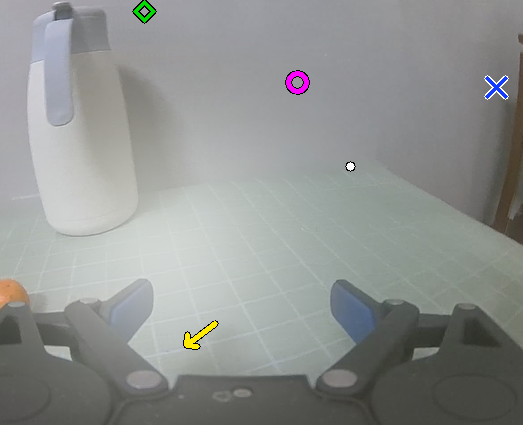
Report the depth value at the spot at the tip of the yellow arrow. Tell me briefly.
Its depth is about 8.4 inches.

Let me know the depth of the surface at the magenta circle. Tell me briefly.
The camera is 19.4 inches from the surface at the magenta circle.

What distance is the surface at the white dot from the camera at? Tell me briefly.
It's 22.7 inches away.

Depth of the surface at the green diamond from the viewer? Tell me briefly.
About 14.8 inches from the camera.

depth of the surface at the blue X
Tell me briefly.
Its depth is about 26.4 inches.

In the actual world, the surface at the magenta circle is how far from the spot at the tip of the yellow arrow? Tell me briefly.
16.6 inches or so.

